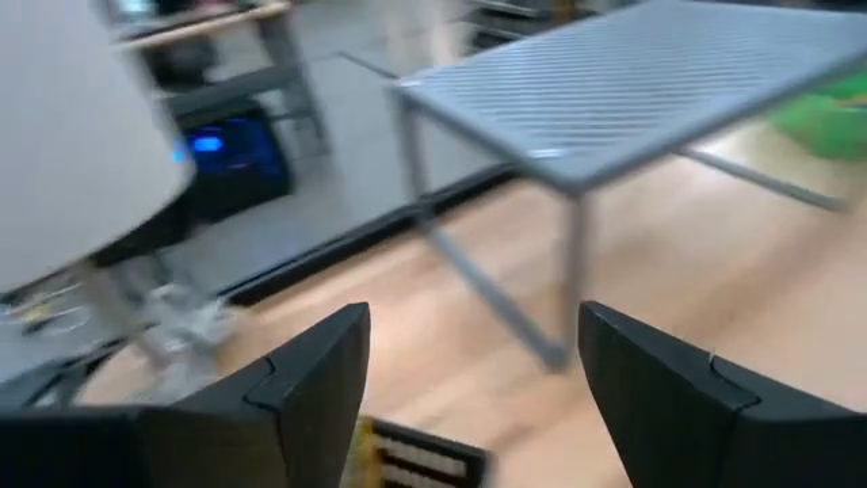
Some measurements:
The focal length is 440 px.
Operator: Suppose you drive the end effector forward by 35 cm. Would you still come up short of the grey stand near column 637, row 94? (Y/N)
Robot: N
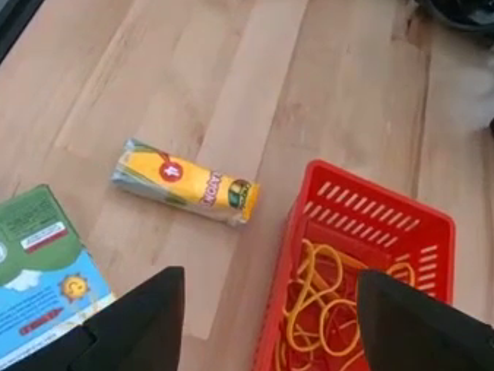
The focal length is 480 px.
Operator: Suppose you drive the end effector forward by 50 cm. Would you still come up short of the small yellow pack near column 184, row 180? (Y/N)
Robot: N
